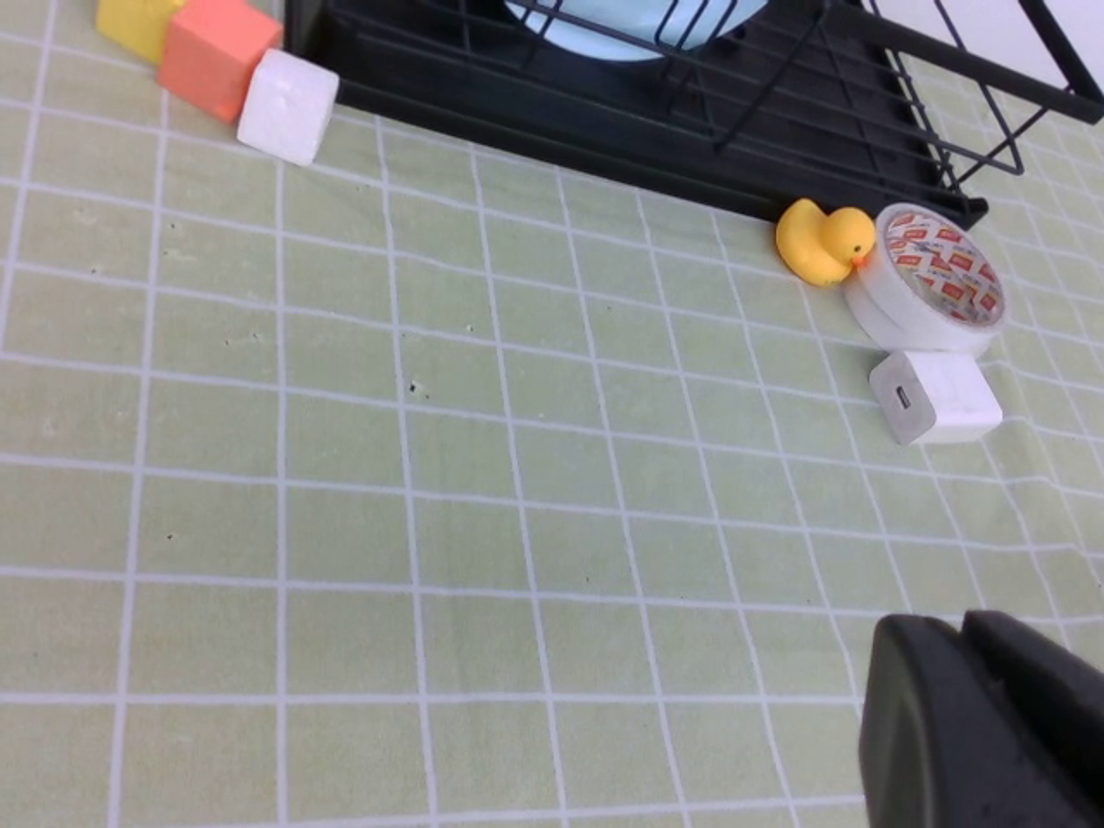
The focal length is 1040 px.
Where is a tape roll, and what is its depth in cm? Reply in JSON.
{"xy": [925, 292], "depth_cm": 60.4}
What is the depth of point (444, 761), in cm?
34.8
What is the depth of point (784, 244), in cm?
58.0
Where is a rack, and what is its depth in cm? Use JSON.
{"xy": [799, 102], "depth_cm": 67.5}
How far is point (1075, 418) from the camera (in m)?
0.627
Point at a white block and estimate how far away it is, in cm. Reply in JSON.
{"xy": [294, 94], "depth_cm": 45.0}
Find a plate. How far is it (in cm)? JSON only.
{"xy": [564, 35], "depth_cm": 58.3}
